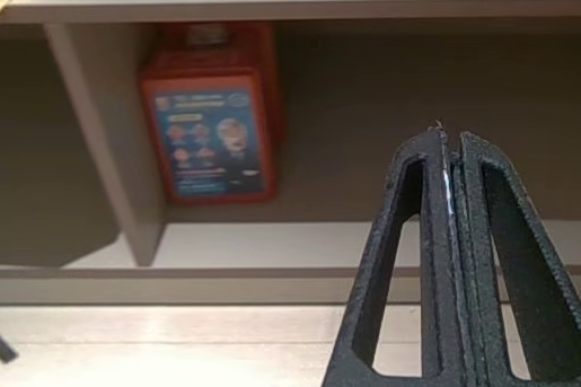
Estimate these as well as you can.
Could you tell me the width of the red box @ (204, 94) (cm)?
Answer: 14.1cm
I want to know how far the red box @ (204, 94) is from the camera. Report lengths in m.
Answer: About 0.824m.
